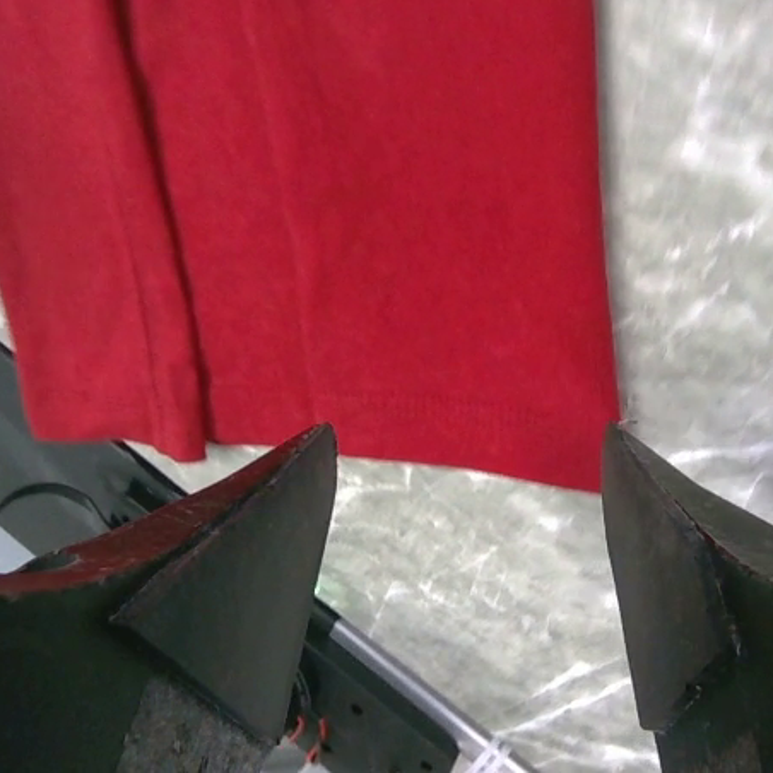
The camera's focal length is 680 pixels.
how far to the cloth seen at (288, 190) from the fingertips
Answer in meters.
0.126m.
